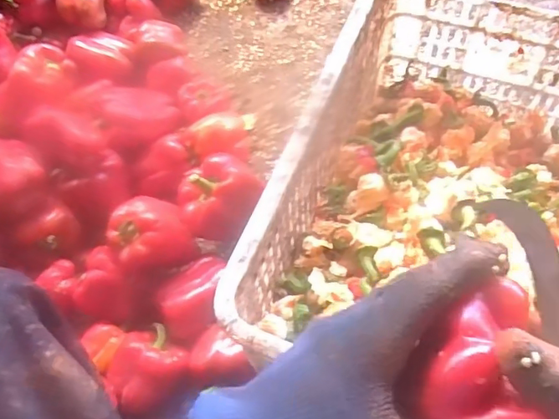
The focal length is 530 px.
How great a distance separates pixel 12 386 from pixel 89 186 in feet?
1.568

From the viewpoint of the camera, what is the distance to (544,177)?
637 millimetres

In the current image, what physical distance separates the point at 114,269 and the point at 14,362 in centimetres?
36.9

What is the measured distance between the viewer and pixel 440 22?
2.286ft

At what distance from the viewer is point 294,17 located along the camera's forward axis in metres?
0.969

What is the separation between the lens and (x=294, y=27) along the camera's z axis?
0.960 meters

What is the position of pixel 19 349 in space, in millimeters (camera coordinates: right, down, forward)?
(-143, 76, 291)

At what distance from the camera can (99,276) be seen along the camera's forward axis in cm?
65.3

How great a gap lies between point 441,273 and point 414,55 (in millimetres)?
577

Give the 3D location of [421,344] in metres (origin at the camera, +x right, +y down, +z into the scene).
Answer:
(0.070, 0.067, 0.264)

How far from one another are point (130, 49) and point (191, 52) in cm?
11.3

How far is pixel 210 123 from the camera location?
771 millimetres

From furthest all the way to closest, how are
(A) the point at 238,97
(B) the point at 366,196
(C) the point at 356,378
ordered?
(A) the point at 238,97
(B) the point at 366,196
(C) the point at 356,378

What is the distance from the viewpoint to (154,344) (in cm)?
62.8

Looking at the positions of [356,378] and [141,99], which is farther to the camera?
[141,99]

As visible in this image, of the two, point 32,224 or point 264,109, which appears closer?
point 32,224

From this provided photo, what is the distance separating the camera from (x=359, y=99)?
71.9cm

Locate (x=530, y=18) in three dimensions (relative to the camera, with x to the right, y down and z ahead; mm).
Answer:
(311, -237, 644)

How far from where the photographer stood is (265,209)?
0.451 meters

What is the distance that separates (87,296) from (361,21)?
1.513 ft

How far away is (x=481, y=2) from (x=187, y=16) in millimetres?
554

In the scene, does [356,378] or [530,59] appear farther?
[530,59]

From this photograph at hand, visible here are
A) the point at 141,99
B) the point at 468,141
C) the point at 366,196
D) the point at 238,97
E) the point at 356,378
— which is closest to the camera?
the point at 356,378
